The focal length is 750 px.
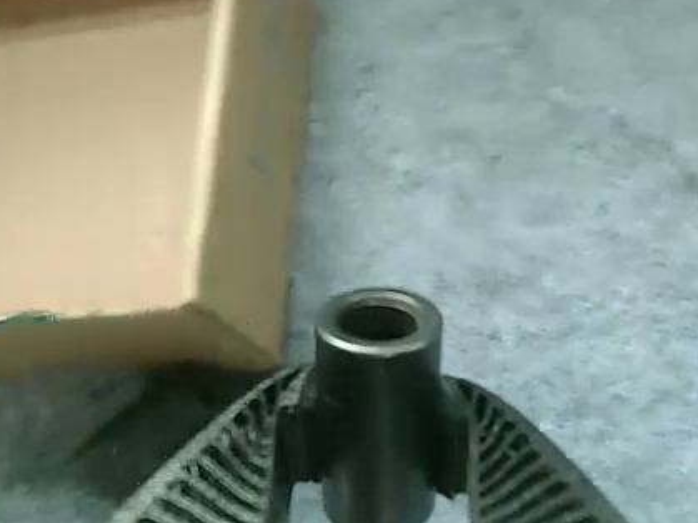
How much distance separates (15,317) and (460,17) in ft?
0.50

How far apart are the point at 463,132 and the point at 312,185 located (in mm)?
48

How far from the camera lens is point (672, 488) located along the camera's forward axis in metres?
0.17

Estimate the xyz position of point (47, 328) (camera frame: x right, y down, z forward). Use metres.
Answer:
(-0.069, 0.016, 0.183)

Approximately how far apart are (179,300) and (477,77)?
0.12 m

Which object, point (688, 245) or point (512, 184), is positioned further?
point (512, 184)

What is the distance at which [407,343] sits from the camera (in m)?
0.10

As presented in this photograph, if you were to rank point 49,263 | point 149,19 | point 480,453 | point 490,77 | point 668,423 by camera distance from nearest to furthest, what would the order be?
1. point 480,453
2. point 668,423
3. point 490,77
4. point 49,263
5. point 149,19

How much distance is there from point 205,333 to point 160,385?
4.3 centimetres

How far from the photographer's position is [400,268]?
0.681 feet

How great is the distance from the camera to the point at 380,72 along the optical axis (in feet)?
0.77

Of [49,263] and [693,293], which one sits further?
[49,263]

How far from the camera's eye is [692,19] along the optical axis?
8.23 inches

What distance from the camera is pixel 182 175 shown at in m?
0.24

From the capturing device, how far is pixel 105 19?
0.28 m

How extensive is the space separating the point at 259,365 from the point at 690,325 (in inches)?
4.42

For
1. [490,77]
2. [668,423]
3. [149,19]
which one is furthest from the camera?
[149,19]

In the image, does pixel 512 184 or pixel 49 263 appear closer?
pixel 512 184

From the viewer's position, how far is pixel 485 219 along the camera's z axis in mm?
205

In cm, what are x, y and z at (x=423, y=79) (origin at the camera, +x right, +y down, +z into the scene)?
(2.3, -5.6, 22.9)

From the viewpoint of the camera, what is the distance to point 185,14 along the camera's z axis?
0.879 ft

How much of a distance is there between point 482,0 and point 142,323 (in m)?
0.14

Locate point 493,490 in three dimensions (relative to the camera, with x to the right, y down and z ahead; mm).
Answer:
(19, 30, 96)
